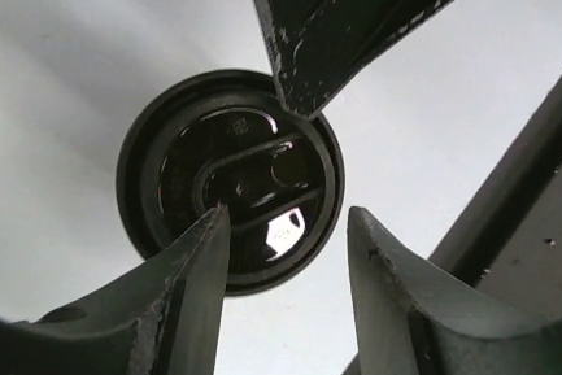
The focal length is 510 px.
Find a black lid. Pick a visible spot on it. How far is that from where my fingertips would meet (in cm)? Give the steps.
Where the fingertips would meet: at (286, 220), depth ≈ 14.9 cm
Black lid: at (214, 142), depth ≈ 18.4 cm
Forward = object depth − fingertip depth = 18.4 − 14.9 = 3.5 cm
Right of the fingertips ≈ -2.6 cm
Down from the fingertips ≈ -2.4 cm
Total distance = √(forward² + right² + down²) = √(3.5² + (-2.6)² + (-2.4)²) = 5.0 cm
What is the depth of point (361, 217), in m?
0.132
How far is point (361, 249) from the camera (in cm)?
11.5
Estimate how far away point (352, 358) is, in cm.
32.3
